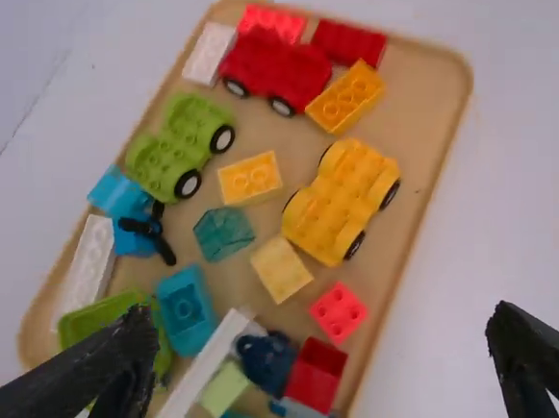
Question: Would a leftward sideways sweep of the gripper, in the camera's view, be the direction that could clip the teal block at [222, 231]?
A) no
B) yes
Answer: B

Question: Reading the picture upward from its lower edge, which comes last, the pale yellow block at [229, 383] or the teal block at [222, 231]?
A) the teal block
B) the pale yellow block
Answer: A

